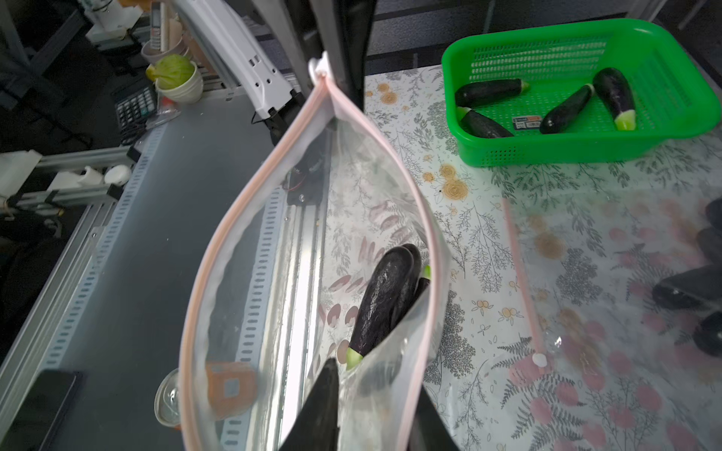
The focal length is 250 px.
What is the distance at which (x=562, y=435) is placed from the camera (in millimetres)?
309

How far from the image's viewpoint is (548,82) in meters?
0.544

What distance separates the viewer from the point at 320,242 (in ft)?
1.546

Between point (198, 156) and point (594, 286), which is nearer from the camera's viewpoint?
point (594, 286)

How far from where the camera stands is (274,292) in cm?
44.4

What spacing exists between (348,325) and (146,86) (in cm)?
86.3

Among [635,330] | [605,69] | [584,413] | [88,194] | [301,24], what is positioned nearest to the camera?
[301,24]

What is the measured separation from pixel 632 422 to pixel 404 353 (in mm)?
426

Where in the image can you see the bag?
[242,250]

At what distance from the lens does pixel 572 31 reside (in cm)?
47.5

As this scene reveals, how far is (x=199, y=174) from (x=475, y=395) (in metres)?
0.680

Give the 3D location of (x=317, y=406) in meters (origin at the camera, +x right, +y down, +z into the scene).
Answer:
(-0.013, 0.047, 0.071)

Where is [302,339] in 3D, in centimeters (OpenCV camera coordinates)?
(-9.8, 16.8, 40.4)

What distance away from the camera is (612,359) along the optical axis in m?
0.333

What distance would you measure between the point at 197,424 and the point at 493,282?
404 millimetres

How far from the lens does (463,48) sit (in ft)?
1.650

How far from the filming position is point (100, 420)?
0.396 metres

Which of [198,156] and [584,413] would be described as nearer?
[584,413]
